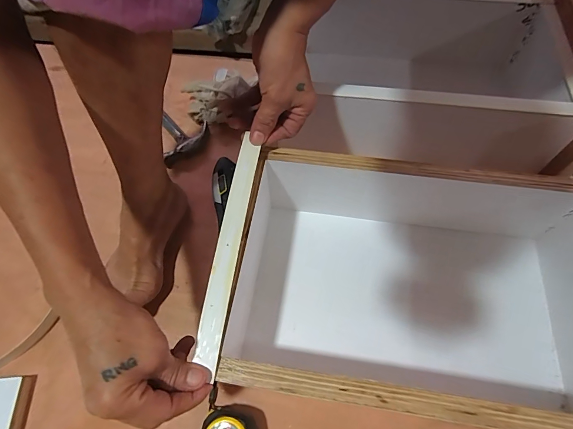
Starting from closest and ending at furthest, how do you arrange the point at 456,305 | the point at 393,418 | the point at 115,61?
1. the point at 115,61
2. the point at 393,418
3. the point at 456,305

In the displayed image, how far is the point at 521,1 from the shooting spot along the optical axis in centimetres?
54.2

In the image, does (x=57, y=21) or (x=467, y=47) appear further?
(x=467, y=47)

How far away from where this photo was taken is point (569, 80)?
18.08 inches

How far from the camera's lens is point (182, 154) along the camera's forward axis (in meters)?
0.59

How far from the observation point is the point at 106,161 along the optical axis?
59.5cm

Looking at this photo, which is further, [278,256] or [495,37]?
[495,37]

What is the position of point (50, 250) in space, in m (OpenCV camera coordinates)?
(-0.177, 0.027, 0.258)

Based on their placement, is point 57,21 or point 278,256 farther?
point 278,256

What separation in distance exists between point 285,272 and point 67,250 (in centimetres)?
27.0

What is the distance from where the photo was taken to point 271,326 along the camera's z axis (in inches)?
17.20

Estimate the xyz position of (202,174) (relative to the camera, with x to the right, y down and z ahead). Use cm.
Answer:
(-13.9, -6.7, 57.0)

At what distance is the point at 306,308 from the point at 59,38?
0.38 metres

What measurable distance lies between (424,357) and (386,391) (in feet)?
0.48

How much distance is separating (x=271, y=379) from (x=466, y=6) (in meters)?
0.64

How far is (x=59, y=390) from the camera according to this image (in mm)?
423

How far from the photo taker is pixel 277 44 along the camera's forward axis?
1.129ft

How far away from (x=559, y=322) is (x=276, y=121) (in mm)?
415

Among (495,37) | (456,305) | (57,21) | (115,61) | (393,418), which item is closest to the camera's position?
(57,21)

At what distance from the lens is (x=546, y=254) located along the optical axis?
1.483 feet

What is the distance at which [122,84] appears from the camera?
31.1cm

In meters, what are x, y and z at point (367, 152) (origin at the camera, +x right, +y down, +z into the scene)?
(0.122, -0.094, 0.520)

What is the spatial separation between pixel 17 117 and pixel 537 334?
58.1 centimetres
